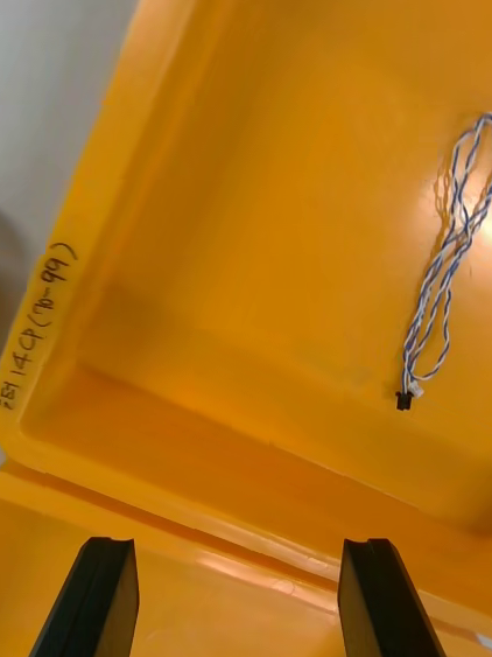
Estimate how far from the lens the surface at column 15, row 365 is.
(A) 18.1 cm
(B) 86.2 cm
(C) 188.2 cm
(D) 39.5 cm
A
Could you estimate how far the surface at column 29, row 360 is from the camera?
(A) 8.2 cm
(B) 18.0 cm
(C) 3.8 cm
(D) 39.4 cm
B
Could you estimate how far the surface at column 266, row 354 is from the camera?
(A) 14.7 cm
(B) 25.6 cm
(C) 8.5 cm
B
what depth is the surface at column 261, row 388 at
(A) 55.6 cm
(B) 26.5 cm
B
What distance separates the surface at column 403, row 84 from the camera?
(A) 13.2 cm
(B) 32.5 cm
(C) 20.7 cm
C
